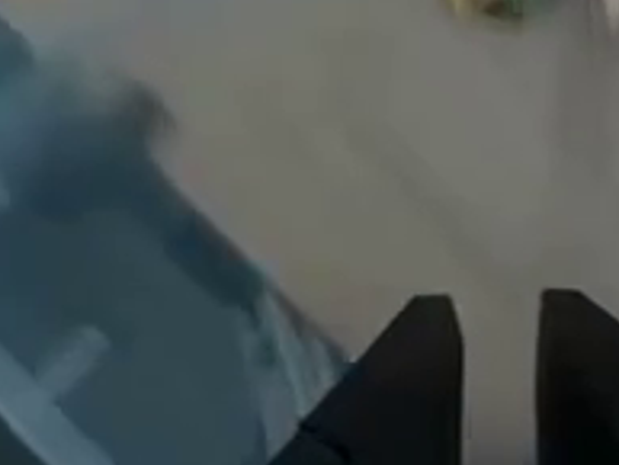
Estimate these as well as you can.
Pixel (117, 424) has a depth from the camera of 322 mm.
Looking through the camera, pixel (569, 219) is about 303 mm away.
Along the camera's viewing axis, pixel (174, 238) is 346 mm out.
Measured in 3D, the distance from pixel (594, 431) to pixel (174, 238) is 275 mm.
